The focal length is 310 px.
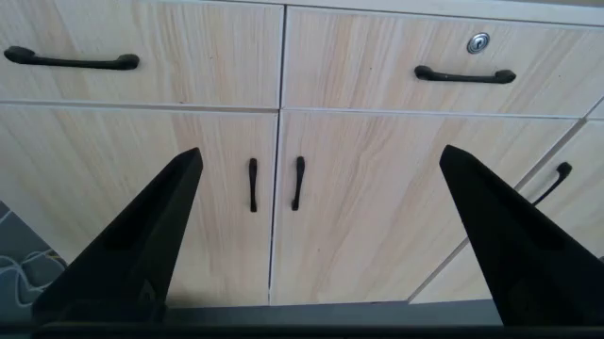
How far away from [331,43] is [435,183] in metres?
0.376

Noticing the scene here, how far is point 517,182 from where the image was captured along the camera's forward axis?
0.618 meters

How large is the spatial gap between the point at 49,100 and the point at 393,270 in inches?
36.53

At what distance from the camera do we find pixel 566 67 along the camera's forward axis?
1.359ft

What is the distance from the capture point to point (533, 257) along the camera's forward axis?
72 mm

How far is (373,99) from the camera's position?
42.6 cm

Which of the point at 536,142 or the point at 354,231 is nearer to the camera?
the point at 536,142

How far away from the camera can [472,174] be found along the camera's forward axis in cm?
9.8

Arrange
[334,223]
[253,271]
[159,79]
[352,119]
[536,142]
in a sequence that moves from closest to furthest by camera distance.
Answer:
[159,79] → [352,119] → [536,142] → [334,223] → [253,271]

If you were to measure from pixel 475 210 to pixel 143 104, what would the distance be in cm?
40.0

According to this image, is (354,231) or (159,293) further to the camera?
(354,231)

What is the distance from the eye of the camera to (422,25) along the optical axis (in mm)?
349

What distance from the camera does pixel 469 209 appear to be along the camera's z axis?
3.91 inches

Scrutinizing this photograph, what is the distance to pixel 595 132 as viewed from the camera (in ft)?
1.708

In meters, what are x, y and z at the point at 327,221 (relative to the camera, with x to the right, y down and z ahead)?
(0.058, 0.116, 0.678)

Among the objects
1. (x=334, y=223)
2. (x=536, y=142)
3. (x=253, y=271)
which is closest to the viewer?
(x=536, y=142)

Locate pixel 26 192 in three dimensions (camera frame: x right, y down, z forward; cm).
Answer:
(-48.1, 4.1, 53.2)

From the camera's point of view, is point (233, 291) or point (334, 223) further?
point (233, 291)

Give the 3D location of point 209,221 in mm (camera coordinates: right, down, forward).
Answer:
(-193, 110, 642)

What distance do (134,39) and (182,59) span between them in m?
0.050

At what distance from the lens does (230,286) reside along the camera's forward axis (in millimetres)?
975

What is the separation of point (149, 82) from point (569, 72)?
1.822 feet

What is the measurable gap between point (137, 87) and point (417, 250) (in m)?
0.777
